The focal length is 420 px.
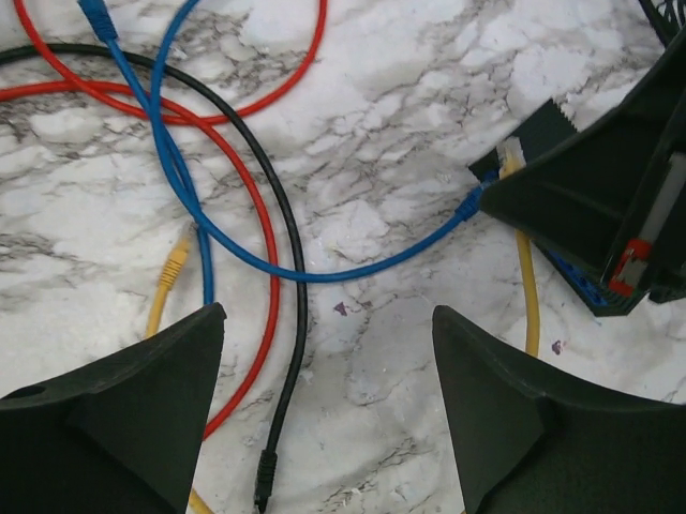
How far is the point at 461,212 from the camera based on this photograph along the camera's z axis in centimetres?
27.4

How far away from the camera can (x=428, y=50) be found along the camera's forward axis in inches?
11.86

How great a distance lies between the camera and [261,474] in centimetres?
23.9

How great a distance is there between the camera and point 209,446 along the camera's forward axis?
24.8cm

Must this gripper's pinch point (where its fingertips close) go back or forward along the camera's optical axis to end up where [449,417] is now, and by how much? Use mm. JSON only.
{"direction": "back", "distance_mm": 23}

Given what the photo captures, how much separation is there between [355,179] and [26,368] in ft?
0.74

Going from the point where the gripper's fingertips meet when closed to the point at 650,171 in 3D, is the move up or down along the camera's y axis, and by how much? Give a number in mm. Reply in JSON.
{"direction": "up", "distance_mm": 49}

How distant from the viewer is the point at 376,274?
0.28 m

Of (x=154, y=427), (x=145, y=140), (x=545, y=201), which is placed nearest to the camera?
(x=154, y=427)

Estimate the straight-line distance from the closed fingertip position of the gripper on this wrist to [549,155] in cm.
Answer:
12.2

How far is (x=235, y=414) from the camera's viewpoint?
0.827ft

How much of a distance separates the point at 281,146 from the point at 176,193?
74 millimetres

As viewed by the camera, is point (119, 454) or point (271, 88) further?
point (271, 88)

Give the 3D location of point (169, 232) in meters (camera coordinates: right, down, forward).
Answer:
(-0.109, -0.018, 0.259)

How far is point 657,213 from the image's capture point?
136mm

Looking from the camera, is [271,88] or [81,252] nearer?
[81,252]

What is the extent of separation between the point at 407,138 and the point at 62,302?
24.1cm

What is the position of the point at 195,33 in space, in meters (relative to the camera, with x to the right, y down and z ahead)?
(-0.100, -0.152, 0.277)

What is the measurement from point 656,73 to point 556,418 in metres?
0.14

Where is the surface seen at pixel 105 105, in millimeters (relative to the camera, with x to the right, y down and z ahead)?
(-152, -99, 262)

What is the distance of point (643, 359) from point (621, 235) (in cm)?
20.7

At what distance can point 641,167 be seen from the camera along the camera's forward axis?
0.15 meters

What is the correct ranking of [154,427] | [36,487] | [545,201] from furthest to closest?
[545,201]
[154,427]
[36,487]

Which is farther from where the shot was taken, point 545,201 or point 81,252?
point 81,252

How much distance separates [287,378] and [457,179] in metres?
0.17

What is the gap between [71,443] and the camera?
0.218ft

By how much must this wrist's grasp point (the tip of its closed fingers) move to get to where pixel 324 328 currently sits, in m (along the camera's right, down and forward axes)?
(-0.007, 0.023, 0.117)
